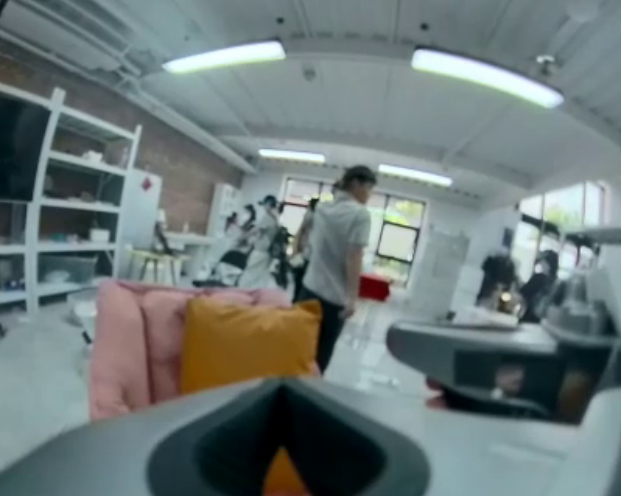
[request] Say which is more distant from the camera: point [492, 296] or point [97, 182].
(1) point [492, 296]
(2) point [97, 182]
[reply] (1)
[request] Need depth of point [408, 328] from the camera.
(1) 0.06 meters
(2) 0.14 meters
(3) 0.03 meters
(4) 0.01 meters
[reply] (2)
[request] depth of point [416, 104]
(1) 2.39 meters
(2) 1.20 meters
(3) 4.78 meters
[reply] (1)
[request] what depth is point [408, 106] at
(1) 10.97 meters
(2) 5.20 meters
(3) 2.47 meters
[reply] (3)
